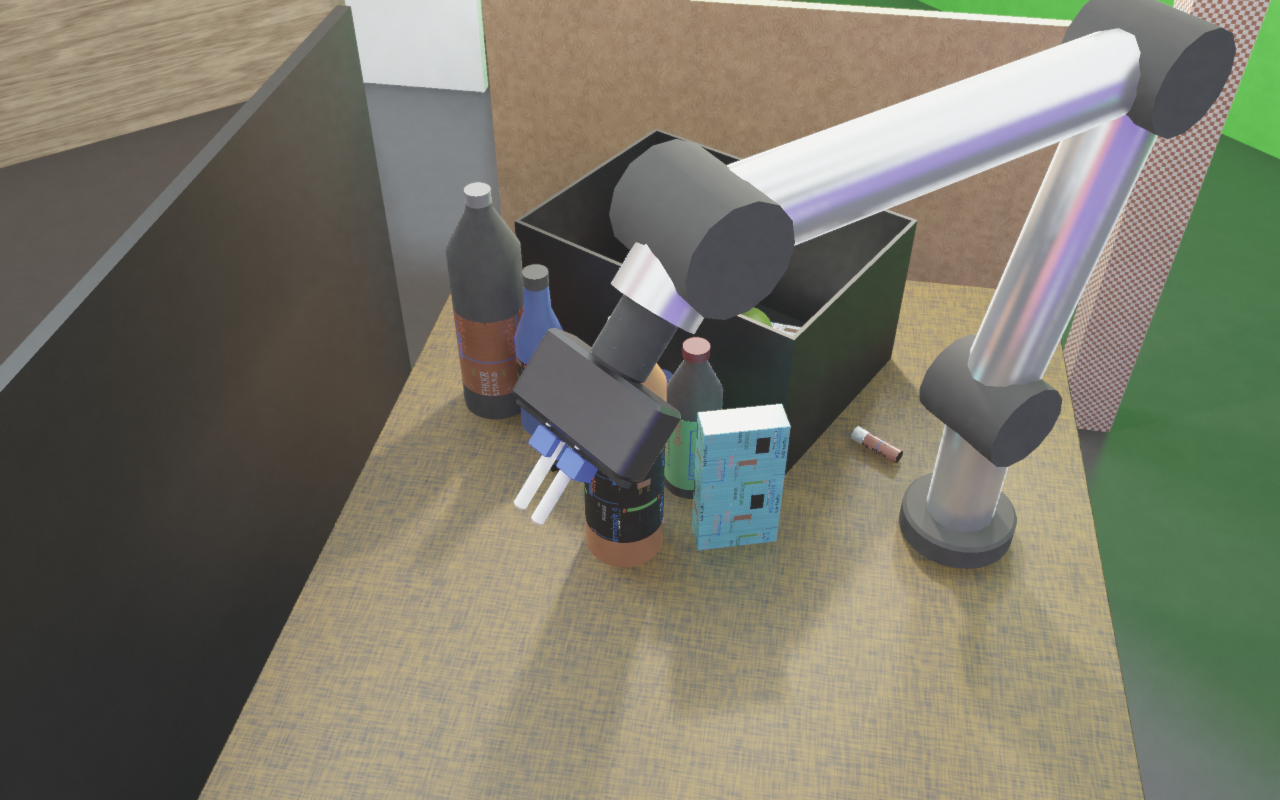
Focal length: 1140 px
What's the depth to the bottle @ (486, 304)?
4.4 ft

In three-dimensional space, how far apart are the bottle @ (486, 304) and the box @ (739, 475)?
1.2 ft

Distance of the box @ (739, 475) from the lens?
4.0 ft

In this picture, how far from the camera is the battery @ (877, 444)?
4.6 ft

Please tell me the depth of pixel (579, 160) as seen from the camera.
6.1 ft

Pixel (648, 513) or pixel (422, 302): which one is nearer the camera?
pixel (648, 513)

